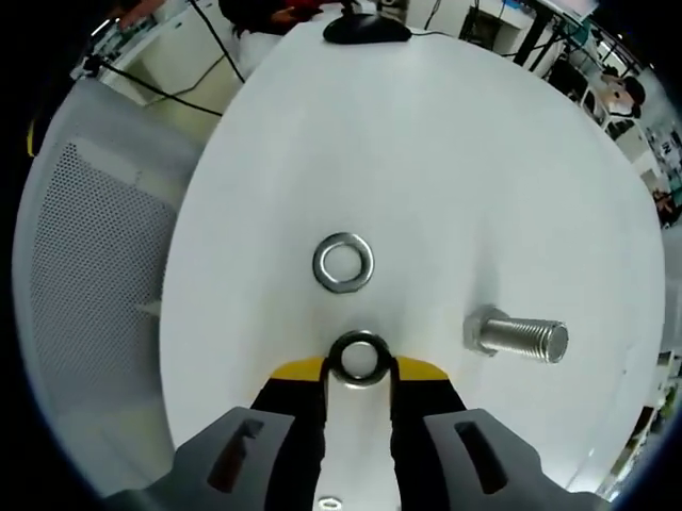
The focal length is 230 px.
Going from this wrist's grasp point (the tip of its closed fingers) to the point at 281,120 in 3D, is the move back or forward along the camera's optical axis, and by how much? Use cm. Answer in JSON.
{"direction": "forward", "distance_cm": 2.2}

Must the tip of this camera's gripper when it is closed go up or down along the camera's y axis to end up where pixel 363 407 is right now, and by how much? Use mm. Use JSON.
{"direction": "down", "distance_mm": 25}

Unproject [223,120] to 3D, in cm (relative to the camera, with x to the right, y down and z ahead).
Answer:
(-11.2, -12.5, 15.1)

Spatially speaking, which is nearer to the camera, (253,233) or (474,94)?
(253,233)

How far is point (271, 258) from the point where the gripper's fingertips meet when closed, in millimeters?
81

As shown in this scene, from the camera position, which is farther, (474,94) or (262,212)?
(474,94)

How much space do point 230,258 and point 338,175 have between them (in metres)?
0.09

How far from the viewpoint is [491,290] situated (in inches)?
4.88

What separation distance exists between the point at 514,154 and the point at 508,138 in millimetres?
19

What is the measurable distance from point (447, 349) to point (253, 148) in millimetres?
190

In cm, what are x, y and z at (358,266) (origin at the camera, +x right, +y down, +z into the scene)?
(0.6, 0.3, 12.8)

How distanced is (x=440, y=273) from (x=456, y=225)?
0.03 metres

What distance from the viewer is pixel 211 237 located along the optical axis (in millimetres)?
132

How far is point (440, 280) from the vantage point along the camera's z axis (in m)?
0.13

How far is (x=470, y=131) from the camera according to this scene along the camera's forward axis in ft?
0.47

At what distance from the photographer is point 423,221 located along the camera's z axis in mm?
132

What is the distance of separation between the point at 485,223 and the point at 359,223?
8.6 cm

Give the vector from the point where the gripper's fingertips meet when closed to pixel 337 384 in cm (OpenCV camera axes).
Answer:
(-1.1, 1.0, -0.9)

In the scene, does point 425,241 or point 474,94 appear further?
point 474,94

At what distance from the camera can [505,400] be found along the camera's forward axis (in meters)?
0.11

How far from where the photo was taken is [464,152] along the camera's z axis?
0.461ft

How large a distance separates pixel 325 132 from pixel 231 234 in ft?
0.32

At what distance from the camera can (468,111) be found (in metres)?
0.15

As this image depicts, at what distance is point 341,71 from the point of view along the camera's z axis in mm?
158

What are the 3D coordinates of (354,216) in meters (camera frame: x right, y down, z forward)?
(0.003, -0.026, 0.133)
